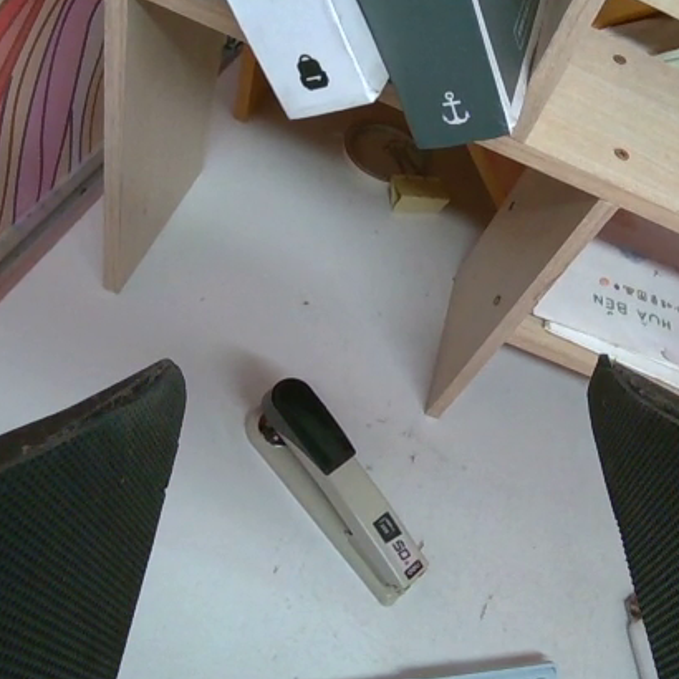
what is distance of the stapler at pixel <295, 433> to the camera 39.3 cm
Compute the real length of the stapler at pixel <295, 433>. 14.3 cm
